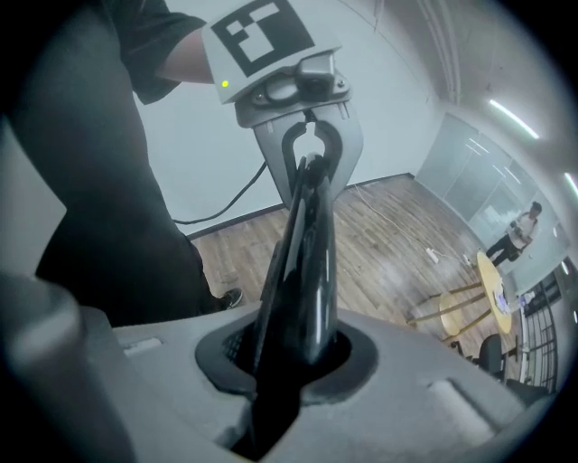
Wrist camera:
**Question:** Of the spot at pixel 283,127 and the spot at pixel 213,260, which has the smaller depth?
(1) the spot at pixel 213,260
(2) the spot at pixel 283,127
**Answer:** (2) the spot at pixel 283,127

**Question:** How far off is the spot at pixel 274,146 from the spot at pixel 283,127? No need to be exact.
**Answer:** 0.02 metres

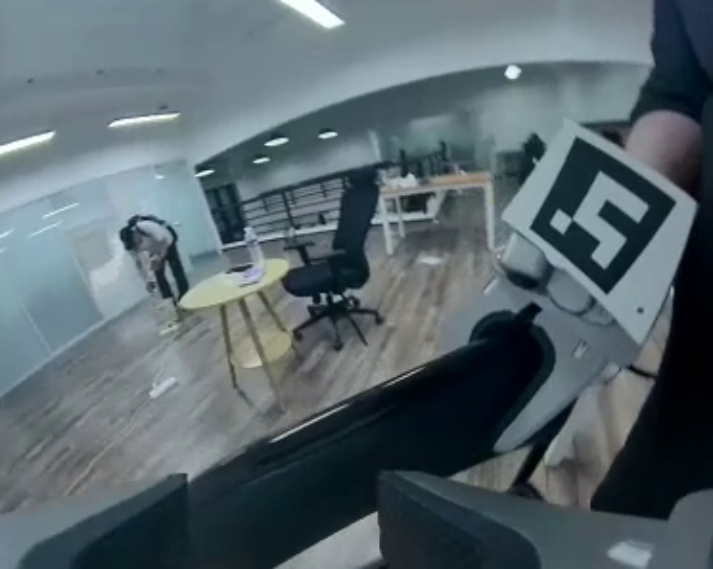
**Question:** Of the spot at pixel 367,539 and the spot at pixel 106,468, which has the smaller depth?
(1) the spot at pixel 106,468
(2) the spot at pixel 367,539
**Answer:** (2) the spot at pixel 367,539

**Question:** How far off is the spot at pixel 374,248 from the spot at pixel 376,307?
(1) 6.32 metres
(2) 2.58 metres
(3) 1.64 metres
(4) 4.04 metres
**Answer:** (3) 1.64 metres

